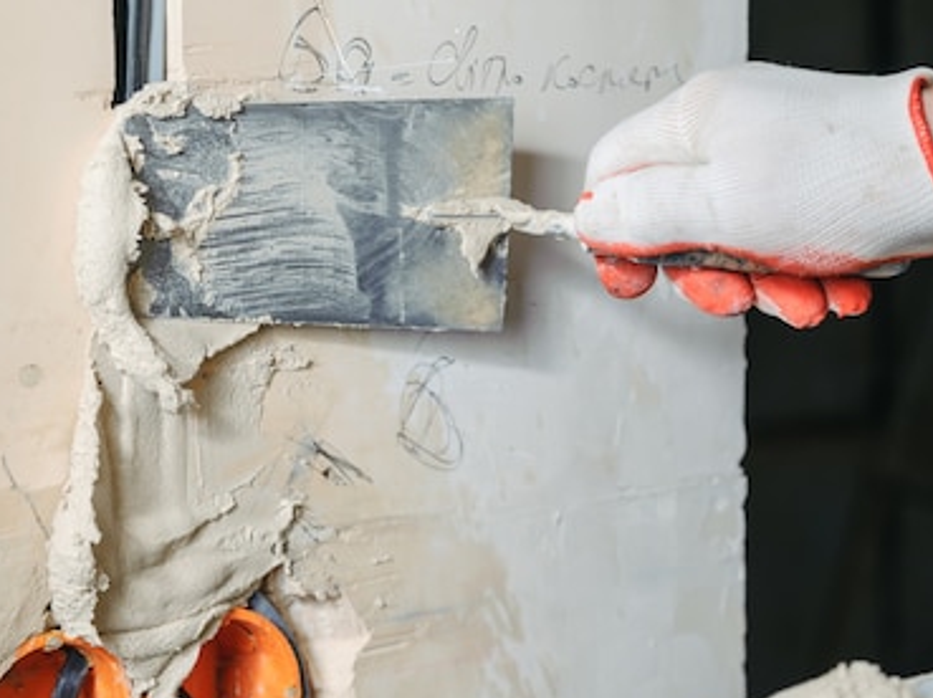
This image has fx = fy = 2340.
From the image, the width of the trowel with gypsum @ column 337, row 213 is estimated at eight centimetres.
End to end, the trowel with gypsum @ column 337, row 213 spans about twenty-two centimetres.
